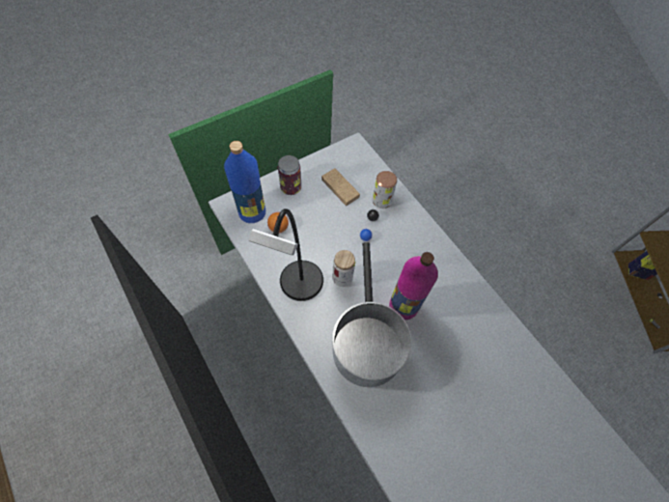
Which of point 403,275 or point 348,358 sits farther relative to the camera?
point 348,358

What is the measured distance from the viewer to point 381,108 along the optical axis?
257.3 centimetres

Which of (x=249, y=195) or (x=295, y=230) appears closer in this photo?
(x=295, y=230)

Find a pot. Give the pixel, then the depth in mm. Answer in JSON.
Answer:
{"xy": [370, 338], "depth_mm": 1201}

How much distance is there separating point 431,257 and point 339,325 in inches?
12.84

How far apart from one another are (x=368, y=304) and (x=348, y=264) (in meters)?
0.119

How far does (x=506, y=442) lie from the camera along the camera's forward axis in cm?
108.9

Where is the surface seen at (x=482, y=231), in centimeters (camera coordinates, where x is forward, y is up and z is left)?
(219.4, 10.2, -76.0)

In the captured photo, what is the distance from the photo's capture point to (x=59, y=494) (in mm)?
1608

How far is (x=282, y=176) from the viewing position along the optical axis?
4.378ft

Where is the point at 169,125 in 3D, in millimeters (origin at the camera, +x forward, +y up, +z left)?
(2449, 703, 928)

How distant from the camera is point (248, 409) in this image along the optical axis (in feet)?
5.778

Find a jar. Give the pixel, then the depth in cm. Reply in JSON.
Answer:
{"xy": [290, 175], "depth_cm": 132.6}

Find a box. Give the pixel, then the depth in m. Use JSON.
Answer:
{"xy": [340, 186], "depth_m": 1.414}

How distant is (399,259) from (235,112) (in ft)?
2.372

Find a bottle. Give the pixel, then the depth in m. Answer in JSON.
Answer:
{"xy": [245, 184], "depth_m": 1.189}

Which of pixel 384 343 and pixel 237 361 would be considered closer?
pixel 384 343

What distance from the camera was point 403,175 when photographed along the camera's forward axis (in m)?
2.344

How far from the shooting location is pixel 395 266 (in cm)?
131.1

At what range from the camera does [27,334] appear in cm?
187.8

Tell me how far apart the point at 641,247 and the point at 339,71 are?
198.3 cm
